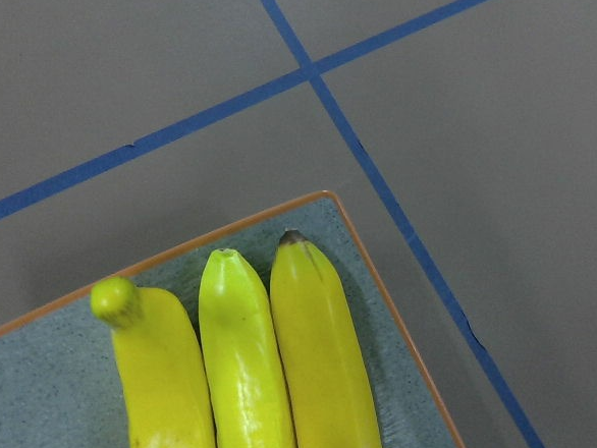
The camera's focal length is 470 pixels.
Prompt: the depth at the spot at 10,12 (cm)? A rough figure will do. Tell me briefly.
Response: Approximately 29 cm.

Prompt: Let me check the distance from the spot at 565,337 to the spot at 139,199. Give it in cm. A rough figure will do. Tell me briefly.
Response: Just about 32 cm.

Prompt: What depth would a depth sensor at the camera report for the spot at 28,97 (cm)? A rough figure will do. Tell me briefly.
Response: I'd estimate 29 cm.

